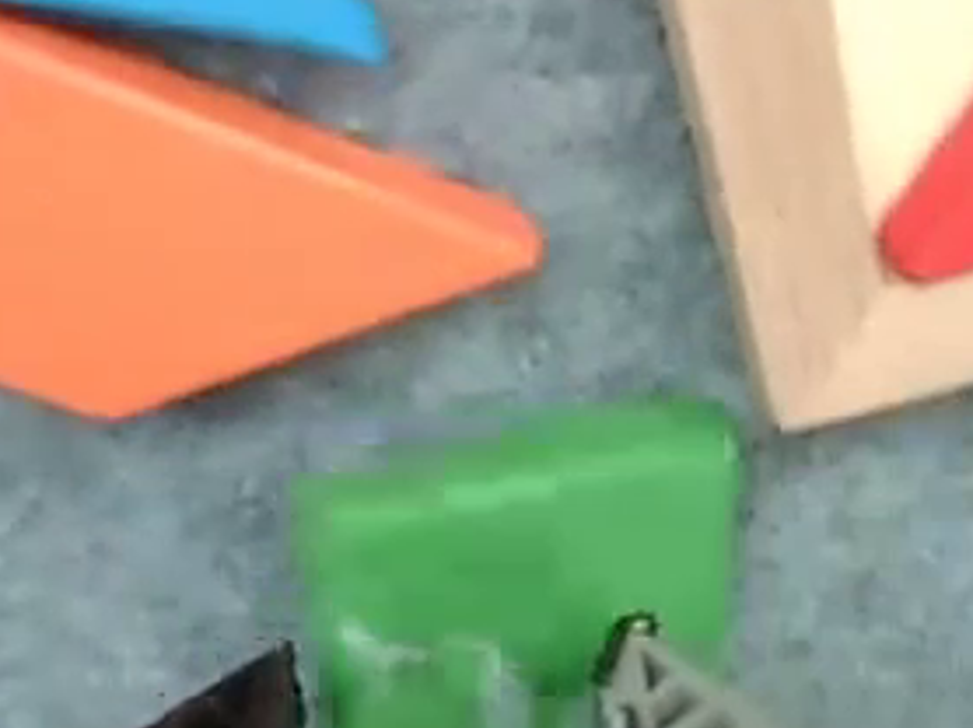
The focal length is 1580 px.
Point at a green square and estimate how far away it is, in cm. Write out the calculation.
Position in the image: (470, 568)
Endpoints: (317, 651), (733, 595)
Size in pixels = √((733 - 317)² + (651 - 595)²) = 420 px
Physical size ≈ 3.3 cm
Depth = focal length × physical size / size in pixels = 1580 × 3.3 / 420 = 12.4 cm
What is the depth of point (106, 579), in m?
0.135
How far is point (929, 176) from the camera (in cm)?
11.1
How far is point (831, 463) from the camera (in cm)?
13.1
